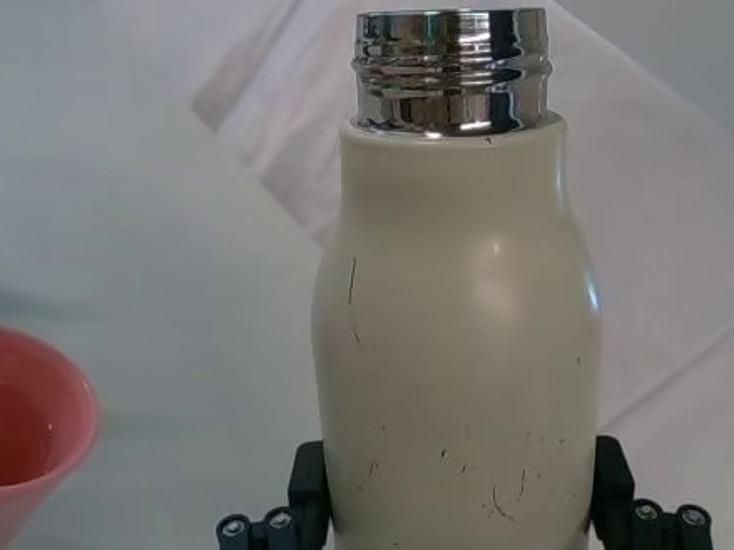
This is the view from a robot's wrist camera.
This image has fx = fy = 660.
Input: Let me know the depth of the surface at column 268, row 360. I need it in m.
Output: Around 0.463 m.
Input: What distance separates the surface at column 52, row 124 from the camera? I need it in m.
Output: Around 0.538 m.
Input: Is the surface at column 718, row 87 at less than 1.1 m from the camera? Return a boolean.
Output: True
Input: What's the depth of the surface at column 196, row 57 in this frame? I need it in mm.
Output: Around 795 mm.
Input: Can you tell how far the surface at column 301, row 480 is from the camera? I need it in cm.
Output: Around 16.4 cm.
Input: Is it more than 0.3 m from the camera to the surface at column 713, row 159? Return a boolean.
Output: True
